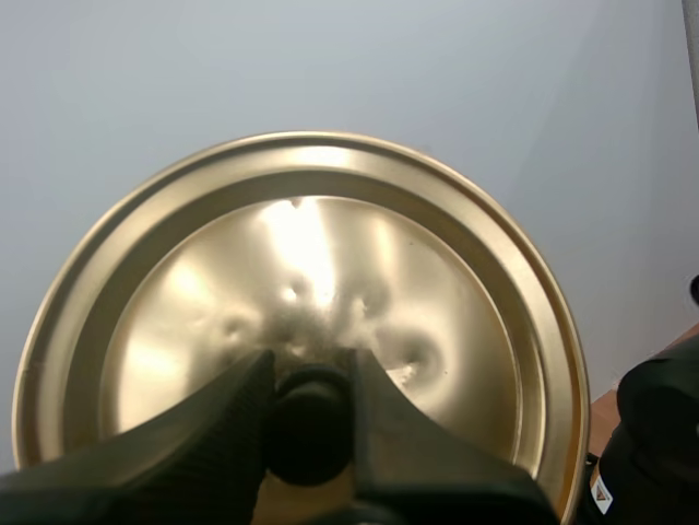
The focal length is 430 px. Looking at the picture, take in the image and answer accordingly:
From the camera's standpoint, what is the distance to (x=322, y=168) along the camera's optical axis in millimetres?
140

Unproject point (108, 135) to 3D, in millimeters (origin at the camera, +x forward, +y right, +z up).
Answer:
(366, -216, 110)

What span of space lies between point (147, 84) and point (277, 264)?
0.32 meters

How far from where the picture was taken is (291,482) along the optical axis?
0.11 m

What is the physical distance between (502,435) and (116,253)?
0.459 feet

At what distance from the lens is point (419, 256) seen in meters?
0.14

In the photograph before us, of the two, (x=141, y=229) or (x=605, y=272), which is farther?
(x=605, y=272)

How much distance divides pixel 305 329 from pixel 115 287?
6.3cm

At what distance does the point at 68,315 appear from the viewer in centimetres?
13.0

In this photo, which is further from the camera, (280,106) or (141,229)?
(280,106)

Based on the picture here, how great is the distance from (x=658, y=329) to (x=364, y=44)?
2.088ft

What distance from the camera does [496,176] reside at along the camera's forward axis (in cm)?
51.4

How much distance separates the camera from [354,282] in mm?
144

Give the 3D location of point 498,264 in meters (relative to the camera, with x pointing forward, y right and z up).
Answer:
(0.139, 0.046, -0.001)

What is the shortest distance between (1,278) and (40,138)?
4.90 inches

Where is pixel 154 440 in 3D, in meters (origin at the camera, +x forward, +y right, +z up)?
(0.071, -0.034, -0.030)

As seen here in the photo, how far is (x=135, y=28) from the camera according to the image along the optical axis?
35.9cm

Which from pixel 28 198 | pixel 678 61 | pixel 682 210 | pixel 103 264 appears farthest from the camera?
pixel 682 210

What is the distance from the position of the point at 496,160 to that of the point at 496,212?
0.41 metres

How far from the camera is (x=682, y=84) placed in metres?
0.59

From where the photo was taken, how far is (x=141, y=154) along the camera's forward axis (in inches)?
14.88

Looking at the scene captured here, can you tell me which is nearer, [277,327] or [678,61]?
[277,327]

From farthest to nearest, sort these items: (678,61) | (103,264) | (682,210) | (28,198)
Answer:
1. (682,210)
2. (678,61)
3. (28,198)
4. (103,264)
